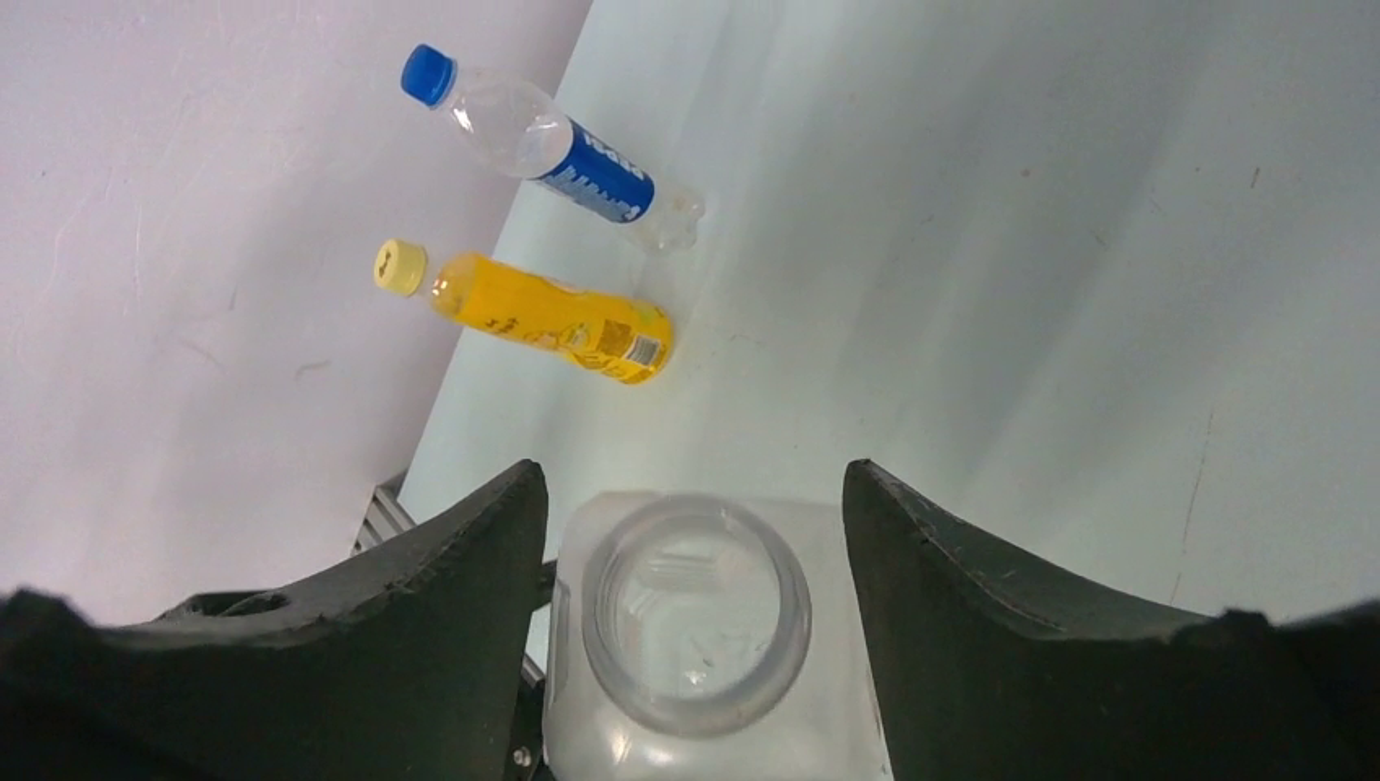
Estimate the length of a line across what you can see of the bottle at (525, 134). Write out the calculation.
Real size ≈ 23.1 cm
Edges: (411, 57), (689, 245)
Size in pixels = sqrt((689 - 411)^2 + (245 - 57)^2) = 336 px
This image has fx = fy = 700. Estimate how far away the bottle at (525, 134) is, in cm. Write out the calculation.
Distance = focal length * real size / size in pixels = 700 * 23.1 / 336 = 48.1 cm
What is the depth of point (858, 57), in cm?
48.6
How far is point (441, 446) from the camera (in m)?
0.735
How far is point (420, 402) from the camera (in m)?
0.806
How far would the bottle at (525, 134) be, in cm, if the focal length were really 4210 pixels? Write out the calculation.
Distance = focal length * real size / size in pixels = 4210 * 23.1 / 336 = 289.4 cm
